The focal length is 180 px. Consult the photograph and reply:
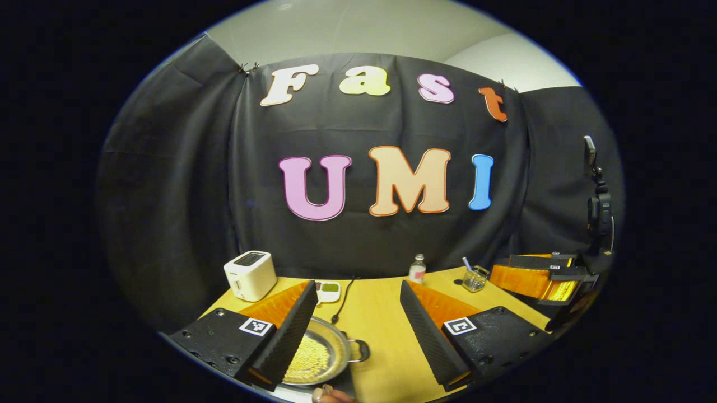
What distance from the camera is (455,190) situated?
668mm

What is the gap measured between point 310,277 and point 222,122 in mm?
969

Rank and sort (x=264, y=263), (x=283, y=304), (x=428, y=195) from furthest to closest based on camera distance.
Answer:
(x=428, y=195)
(x=264, y=263)
(x=283, y=304)

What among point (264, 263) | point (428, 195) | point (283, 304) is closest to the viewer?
point (283, 304)

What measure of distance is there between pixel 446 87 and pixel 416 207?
68.0 cm

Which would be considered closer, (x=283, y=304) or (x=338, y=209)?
(x=283, y=304)

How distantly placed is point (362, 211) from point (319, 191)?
20.1 centimetres

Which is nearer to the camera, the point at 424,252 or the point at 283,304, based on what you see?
the point at 283,304

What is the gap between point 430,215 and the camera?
2.273 feet

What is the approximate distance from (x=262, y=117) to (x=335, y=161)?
1.497ft

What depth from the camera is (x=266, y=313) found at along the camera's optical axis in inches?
3.12

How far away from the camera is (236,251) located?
71.9 cm

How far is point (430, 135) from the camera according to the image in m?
0.64

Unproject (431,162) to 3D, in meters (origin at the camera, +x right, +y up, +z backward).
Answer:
(0.288, 0.194, -0.652)

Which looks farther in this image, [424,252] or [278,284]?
[424,252]

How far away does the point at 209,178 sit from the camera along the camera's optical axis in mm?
576

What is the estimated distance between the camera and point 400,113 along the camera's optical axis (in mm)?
631

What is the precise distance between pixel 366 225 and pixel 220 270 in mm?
715

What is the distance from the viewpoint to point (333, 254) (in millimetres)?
747

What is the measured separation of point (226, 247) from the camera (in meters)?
0.66

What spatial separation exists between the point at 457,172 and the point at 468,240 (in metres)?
0.37

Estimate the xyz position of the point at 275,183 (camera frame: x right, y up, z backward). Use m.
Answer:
(-0.363, 0.111, -0.723)

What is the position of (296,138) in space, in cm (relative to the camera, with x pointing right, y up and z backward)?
(-26.4, 32.2, -67.6)
